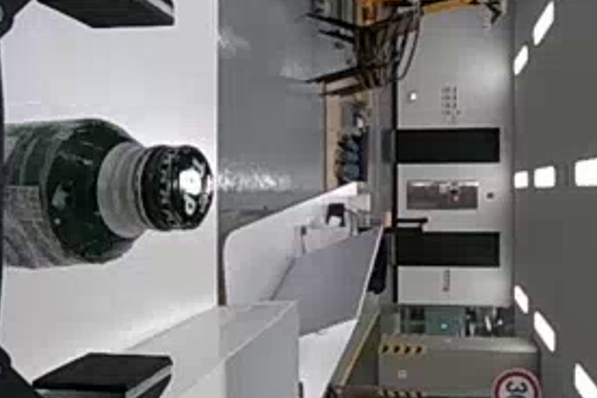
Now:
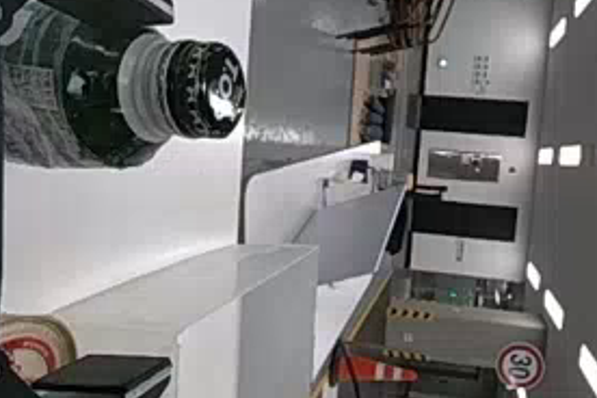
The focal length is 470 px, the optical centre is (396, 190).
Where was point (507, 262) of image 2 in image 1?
[494, 288]
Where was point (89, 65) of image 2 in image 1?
[71, 176]
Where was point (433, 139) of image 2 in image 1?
[410, 171]
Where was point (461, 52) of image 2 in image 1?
[430, 85]
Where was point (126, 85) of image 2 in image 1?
[104, 189]
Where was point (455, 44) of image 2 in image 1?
[423, 78]
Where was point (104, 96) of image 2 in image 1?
[85, 204]
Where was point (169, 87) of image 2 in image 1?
[144, 191]
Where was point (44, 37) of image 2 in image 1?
[30, 158]
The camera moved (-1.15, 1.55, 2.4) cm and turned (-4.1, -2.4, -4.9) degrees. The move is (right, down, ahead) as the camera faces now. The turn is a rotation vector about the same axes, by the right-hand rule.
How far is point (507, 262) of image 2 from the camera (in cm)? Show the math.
Same point in image 1: (494, 288)
Lens distortion: small
Without the rotation = (494, 288) rotated by (4.1, 2.4, 4.9) degrees = (506, 263)
Shift in x = 506 − 507 = -1 px, too small to triangulate
Depth by eye ≈ 772.1 cm
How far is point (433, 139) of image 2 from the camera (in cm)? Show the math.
Same point in image 1: (410, 171)
Lens distortion: small
Without the rotation = (410, 171) rotated by (4.1, 2.4, 4.9) degrees = (433, 139)
Shift in x = 433 − 433 = 0 px, too small to triangulate
Depth by eye ≈ 751.8 cm
